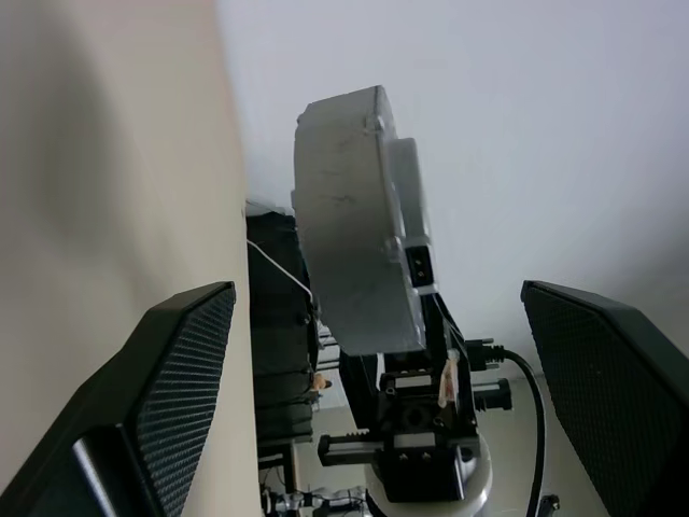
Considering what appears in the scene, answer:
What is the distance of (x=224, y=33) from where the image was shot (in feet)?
2.067

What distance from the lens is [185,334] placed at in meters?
0.071

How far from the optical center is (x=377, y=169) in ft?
0.324

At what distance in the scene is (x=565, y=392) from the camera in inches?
3.37

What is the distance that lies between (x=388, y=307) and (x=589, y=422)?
48 mm

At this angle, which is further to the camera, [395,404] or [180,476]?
[395,404]

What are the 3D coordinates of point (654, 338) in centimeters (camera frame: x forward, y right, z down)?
(6.6, 4.9, 1.2)

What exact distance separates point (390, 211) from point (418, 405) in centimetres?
13.8

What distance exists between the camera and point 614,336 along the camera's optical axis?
0.068m

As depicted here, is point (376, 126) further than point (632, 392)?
Yes

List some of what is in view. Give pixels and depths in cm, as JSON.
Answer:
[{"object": "housing", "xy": [355, 227], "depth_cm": 9.8}]

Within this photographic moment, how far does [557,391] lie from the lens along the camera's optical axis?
9.0 cm

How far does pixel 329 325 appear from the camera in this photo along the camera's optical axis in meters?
0.110

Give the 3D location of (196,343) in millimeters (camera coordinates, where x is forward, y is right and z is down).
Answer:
(77, -27, 15)

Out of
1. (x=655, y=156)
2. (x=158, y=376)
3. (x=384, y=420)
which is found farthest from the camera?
(x=655, y=156)

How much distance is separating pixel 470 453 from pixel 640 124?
0.901 meters

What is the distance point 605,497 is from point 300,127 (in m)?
0.101

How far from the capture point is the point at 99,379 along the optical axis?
62 mm
